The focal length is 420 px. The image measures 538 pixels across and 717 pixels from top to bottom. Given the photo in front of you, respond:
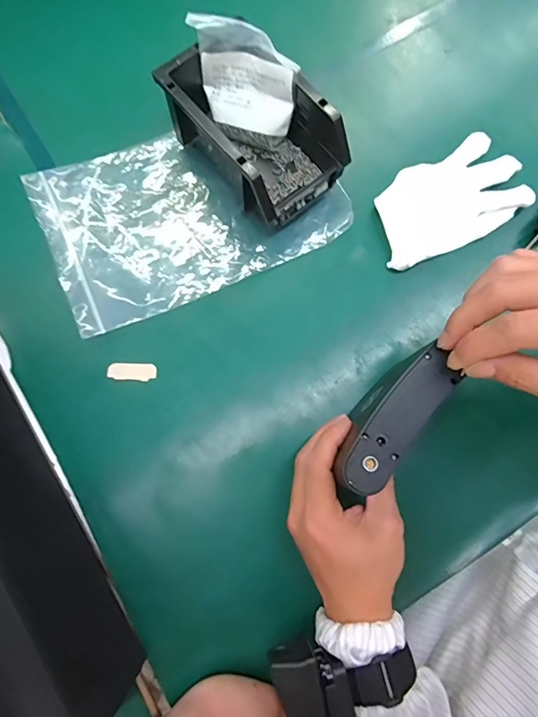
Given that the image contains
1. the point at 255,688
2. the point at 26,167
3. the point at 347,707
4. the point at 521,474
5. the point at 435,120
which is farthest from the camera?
the point at 435,120

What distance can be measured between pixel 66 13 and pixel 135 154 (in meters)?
0.204

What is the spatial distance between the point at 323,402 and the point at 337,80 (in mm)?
355

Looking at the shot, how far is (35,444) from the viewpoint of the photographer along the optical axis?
0.355 metres

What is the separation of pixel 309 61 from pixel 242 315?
1.008 ft

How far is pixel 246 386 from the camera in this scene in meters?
0.376

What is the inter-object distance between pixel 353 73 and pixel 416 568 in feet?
1.668

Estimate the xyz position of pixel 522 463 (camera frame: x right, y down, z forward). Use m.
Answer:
(0.209, 0.086, 0.348)

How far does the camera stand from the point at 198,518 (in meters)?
0.362

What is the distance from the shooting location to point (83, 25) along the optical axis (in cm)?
46.5

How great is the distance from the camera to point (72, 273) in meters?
0.380

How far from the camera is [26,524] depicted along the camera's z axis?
0.282 metres

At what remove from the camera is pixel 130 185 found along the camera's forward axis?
1.370ft

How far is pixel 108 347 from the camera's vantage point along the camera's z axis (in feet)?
1.242

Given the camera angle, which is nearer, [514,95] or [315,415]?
[315,415]

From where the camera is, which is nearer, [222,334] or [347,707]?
[347,707]

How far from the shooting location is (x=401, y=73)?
0.473 m

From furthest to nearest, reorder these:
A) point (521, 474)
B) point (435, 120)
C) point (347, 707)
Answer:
point (435, 120)
point (521, 474)
point (347, 707)

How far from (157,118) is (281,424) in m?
0.334

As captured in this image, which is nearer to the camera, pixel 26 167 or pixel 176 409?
pixel 176 409

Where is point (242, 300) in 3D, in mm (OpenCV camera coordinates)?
(-25, -53, 392)

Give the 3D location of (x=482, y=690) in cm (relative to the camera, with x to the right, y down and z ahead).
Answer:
(14.4, 22.4, 28.5)

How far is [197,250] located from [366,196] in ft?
0.569
